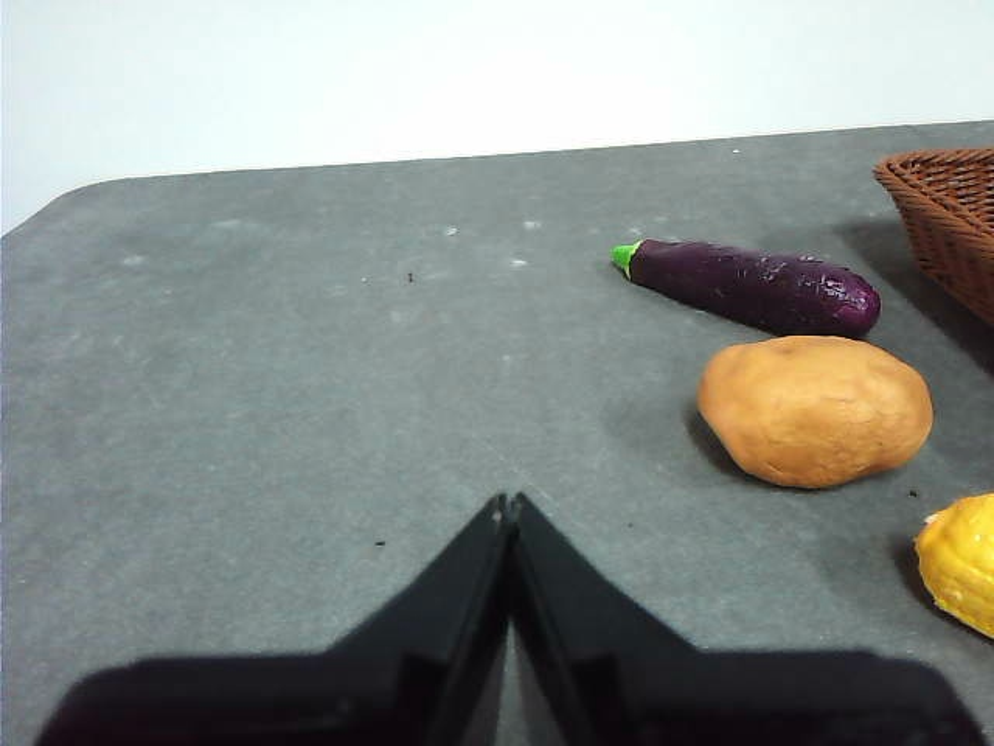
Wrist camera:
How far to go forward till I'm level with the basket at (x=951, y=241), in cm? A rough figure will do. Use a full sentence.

The approach depth from the fingertips to the basket at (x=951, y=241) is about 27 centimetres.

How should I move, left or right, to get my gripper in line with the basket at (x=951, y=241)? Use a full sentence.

From the hand's current position, the basket at (x=951, y=241) is to the right.

